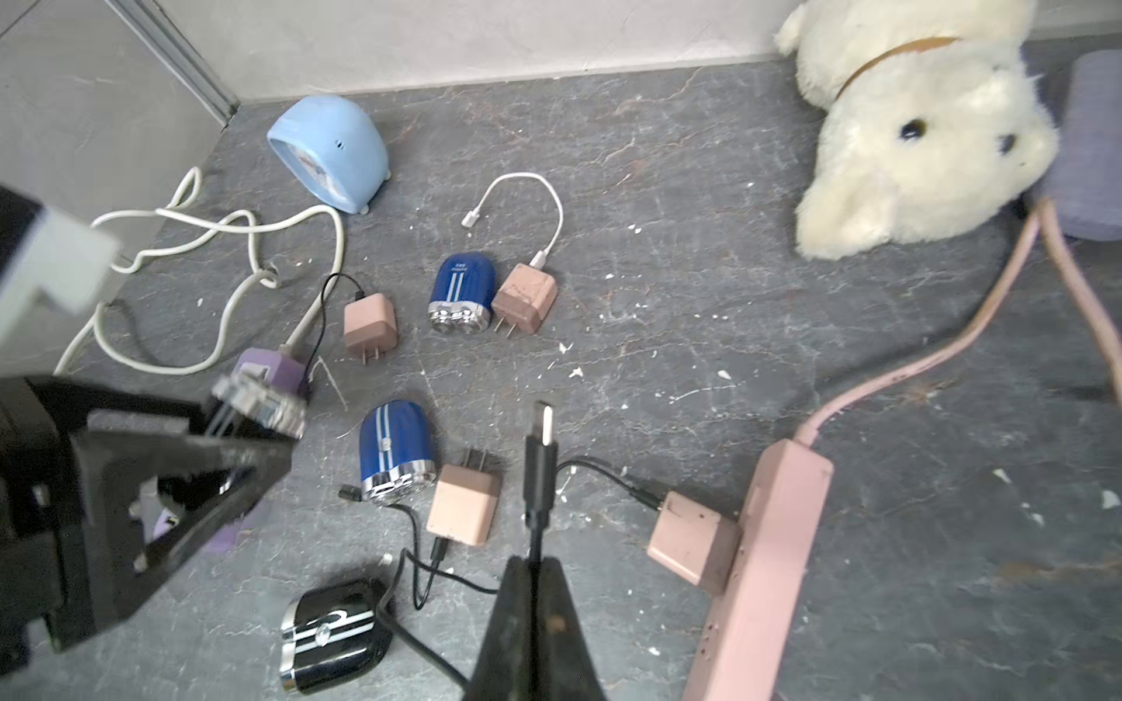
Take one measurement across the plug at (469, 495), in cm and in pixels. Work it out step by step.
Physical span ≈ 4.5 cm
Endpoints: (436, 487), (496, 503)
Span in the image = √((496 − 436)² + (503 − 487)²) = 62 px
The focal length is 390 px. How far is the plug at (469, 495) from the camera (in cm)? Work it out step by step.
Distance from the camera = focal length × physical span ÷ span in the image = 390 × 4.5 ÷ 62 = 28.3 cm
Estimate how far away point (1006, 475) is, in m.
0.241
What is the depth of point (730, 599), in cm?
21.3
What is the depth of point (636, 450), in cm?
29.0
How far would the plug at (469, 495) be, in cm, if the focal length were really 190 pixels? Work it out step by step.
Distance from the camera = focal length × physical span ÷ span in the image = 190 × 4.5 ÷ 62 = 13.8 cm
